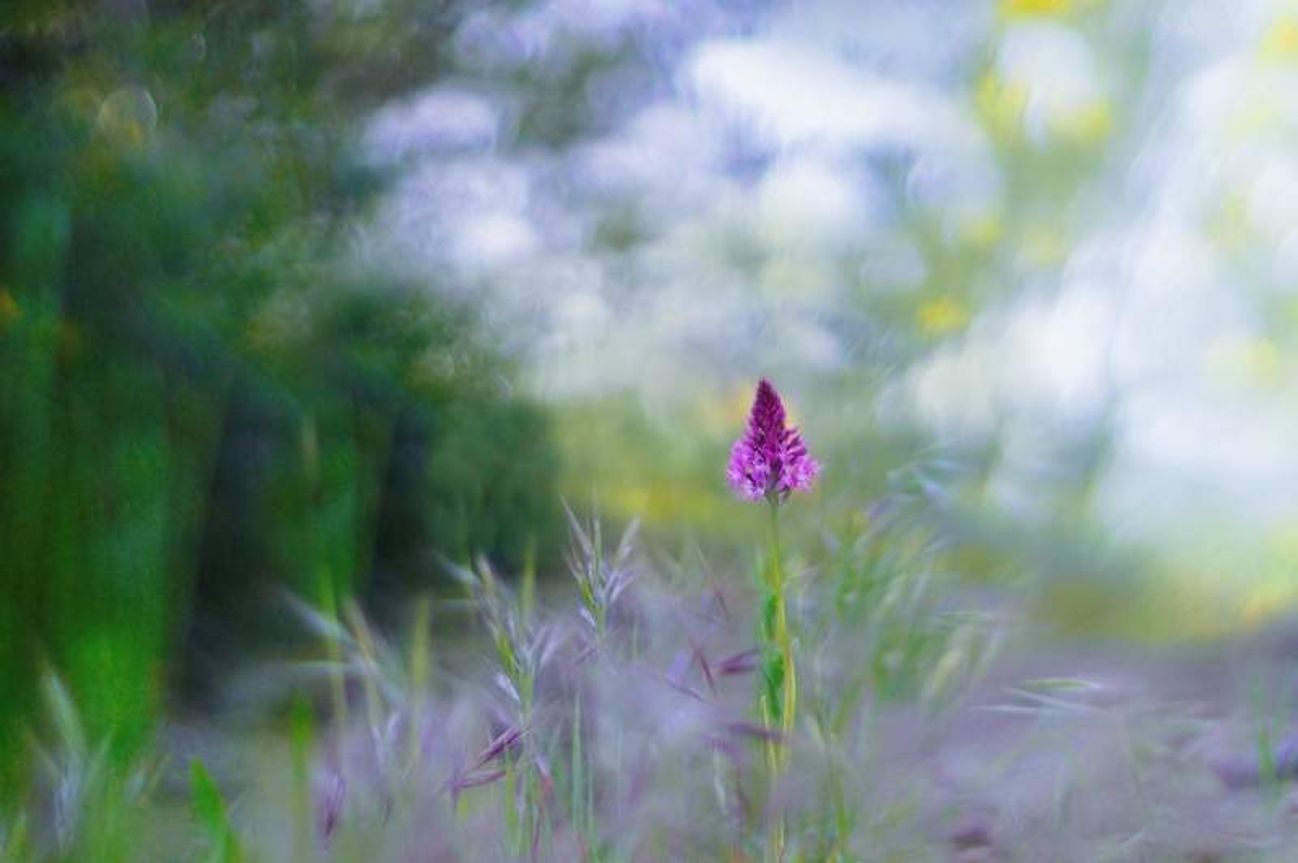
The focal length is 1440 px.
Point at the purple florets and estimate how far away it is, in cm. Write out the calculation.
Location: (769, 453)
Edges: (765, 378), (773, 500)
Apparent span = √((773 - 765)² + (500 - 378)²) = 122 px
Actual span ≈ 5.5 cm
Depth = focal length · actual span / apparent span = 1440 · 5.5 / 122 = 64.9 cm
